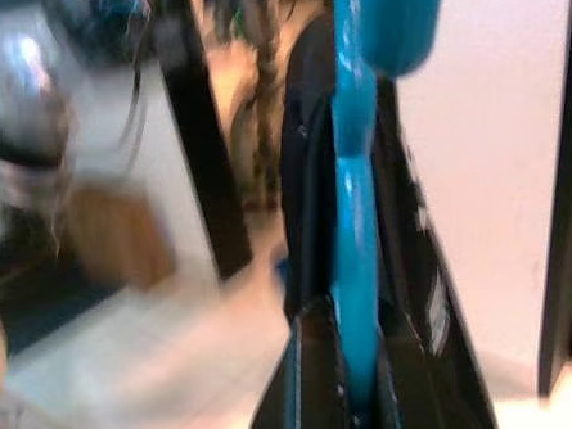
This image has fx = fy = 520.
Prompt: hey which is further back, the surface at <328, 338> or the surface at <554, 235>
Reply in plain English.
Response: For the surface at <328, 338> versus the surface at <554, 235>, the deeper object is the surface at <554, 235>.

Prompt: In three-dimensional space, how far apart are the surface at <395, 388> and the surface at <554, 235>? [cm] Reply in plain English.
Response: The surface at <395, 388> and the surface at <554, 235> sit about 102.6 centimetres from each other.

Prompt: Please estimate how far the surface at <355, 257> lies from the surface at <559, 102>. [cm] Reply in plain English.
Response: Measured point to point, the surface at <355, 257> and the surface at <559, 102> are 95.7 centimetres apart.

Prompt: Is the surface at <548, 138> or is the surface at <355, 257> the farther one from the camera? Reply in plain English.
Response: Seen from the camera, of the surface at <548, 138> and the surface at <355, 257> the further one is the surface at <548, 138>.

